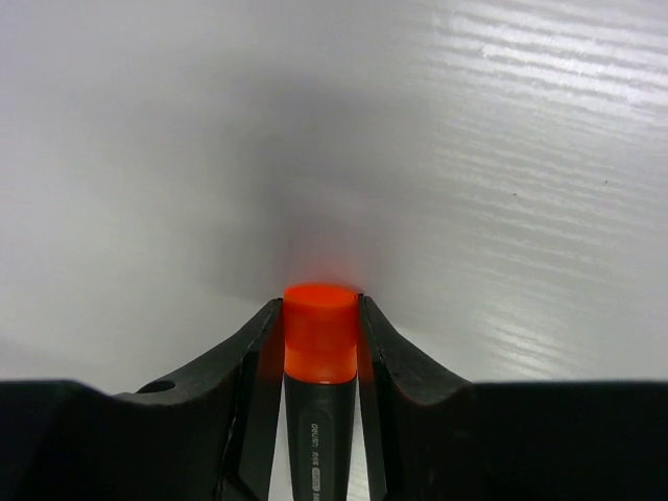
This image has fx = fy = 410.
**Range to the point at (647, 355)?**
about 14.5 cm

**Depth reading at the point at (136, 104)?**
about 14.2 cm

**How far back from the lens is the point at (290, 378)?**
about 15.0 cm

**Along the viewing direction, how far away is the point at (312, 230)?**
about 14.8 cm

**The point at (399, 350) is how far from the camera?**
about 9.5 cm

**Camera distance of the point at (478, 296)?**
about 14.7 cm

